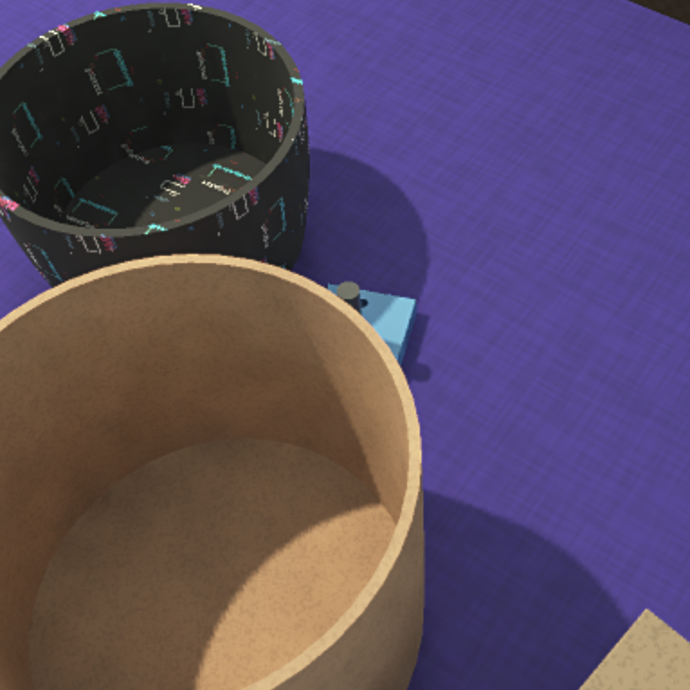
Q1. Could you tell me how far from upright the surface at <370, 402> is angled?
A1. 1 deg

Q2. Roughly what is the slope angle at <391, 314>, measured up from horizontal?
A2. 0 deg

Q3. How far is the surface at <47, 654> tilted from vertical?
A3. 90 deg

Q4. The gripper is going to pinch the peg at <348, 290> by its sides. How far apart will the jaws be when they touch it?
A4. 11 millimetres

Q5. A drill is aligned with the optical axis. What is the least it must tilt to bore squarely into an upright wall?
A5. 56 deg

